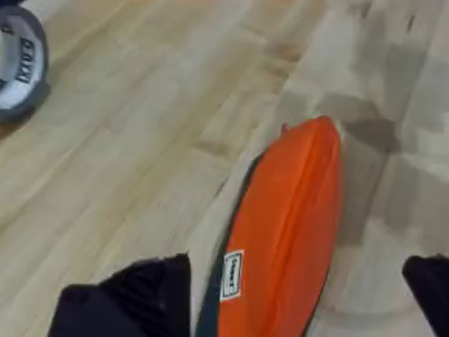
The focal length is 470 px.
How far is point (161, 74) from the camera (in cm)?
51.4
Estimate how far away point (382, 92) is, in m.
0.549
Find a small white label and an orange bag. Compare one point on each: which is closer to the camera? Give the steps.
Small white label: pixel (231, 270), depth ~ 34.0 cm
Orange bag: pixel (269, 273), depth ~ 30.0 cm
Depths: 30.0 < 34.0
Closer to the camera: orange bag
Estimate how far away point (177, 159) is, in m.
0.453
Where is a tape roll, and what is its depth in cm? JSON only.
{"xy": [5, 96], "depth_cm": 43.3}
